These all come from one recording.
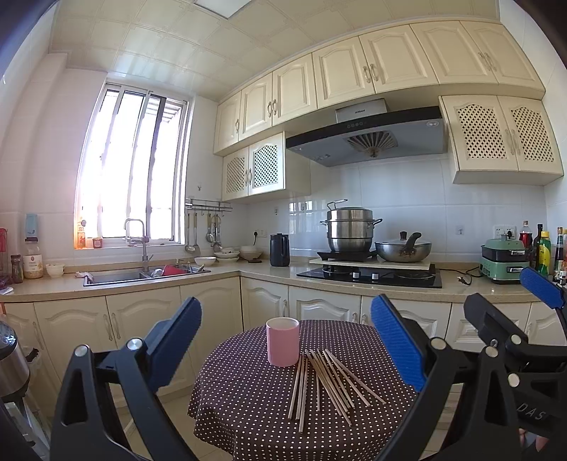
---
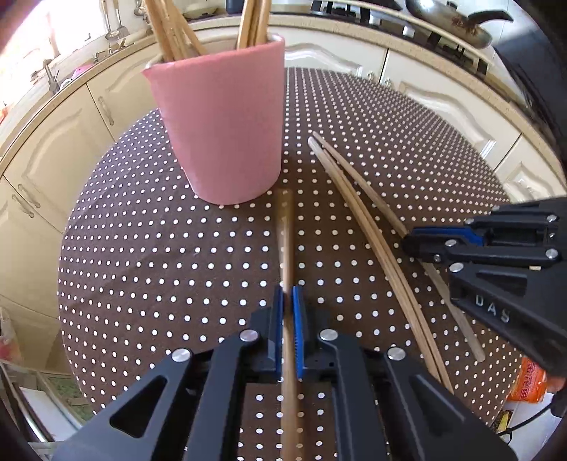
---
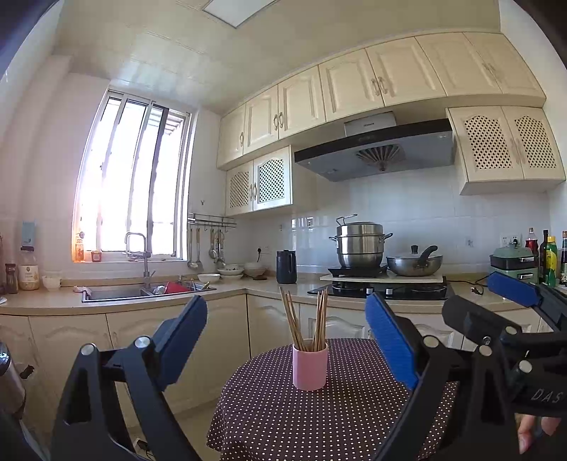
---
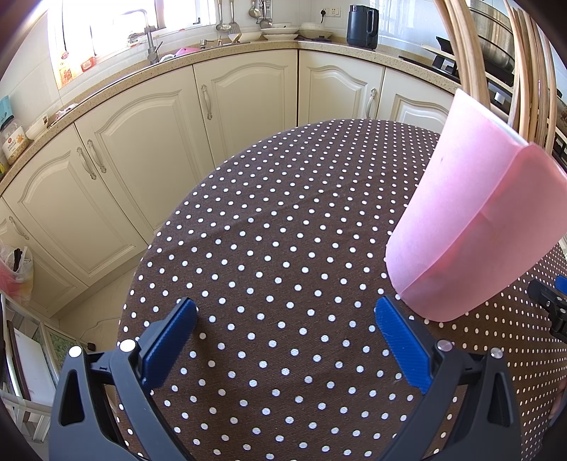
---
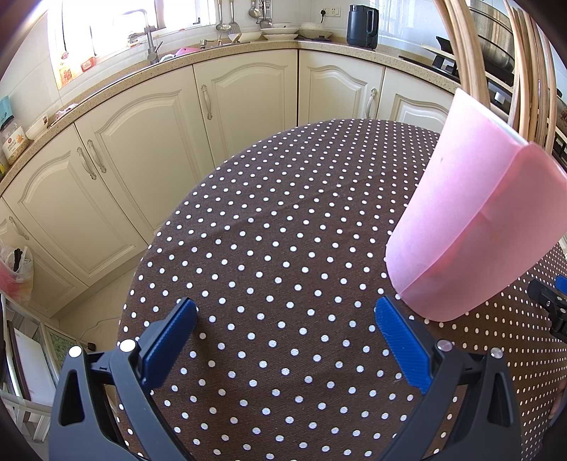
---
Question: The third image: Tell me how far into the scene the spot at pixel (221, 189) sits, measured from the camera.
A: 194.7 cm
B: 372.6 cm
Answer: A

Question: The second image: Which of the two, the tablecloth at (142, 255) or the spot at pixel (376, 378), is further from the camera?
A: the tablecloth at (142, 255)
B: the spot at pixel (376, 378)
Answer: A

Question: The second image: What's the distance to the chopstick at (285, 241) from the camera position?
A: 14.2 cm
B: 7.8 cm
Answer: A

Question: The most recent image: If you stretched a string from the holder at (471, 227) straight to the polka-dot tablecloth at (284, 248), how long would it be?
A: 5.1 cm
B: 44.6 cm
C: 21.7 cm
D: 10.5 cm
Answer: D

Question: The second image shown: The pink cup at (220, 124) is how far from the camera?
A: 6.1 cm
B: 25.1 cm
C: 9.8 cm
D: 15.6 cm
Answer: C

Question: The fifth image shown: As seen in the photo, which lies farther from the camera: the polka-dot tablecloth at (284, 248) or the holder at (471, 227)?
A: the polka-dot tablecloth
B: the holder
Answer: A

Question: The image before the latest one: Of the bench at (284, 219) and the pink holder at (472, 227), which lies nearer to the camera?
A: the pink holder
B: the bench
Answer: A

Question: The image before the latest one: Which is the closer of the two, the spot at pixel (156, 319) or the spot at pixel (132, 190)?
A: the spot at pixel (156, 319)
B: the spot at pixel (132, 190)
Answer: A

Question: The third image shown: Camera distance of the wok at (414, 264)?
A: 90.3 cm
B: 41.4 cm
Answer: A

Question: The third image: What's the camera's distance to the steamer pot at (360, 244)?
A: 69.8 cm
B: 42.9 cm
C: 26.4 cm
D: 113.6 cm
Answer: D

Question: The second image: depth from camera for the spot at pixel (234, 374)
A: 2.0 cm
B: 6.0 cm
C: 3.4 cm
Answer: B

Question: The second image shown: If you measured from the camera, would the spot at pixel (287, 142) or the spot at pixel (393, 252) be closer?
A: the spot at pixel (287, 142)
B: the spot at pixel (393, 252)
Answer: B

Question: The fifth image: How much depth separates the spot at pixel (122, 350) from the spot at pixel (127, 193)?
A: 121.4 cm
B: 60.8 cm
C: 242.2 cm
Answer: B

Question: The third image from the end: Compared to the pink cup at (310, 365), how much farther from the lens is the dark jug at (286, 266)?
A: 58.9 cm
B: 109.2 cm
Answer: B

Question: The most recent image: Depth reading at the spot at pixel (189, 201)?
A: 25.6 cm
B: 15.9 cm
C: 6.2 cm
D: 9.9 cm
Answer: B

